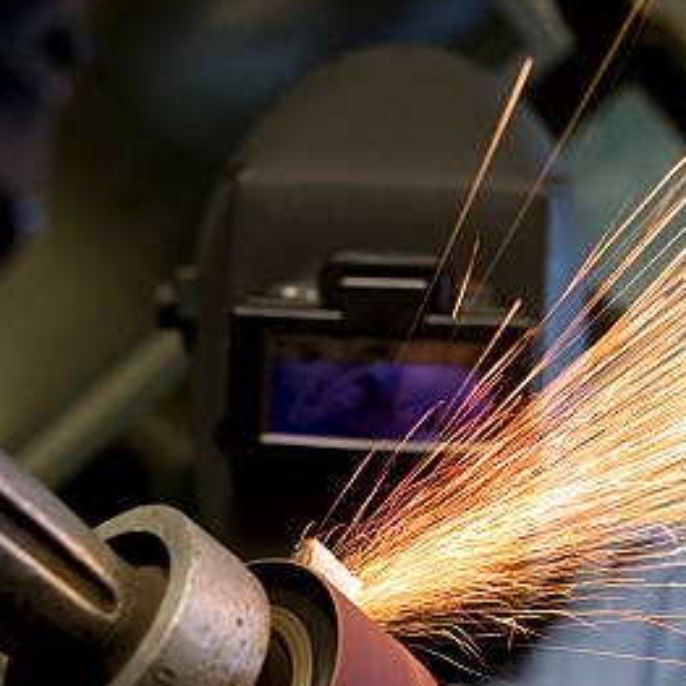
The welding helmet sits 58.2 cm from the camera.
The purple glowing panel sits 60.9 cm from the camera.
Pixel (x=255, y=226) sits 64.8 cm from the camera.
Pixel (x=336, y=394) sits 61.4 cm from the camera.
Pixel (x=480, y=111) sits 66.5 cm from the camera.
Pixel (x=483, y=684) sits 66.3 cm from the camera.
The actual distance between the purple glowing panel at (x=367, y=388) and the welding helmet at (x=365, y=284) is close to 5.3 cm.
The vector from pixel (x=255, y=226) to pixel (x=483, y=684) has a length of 26.9 cm.
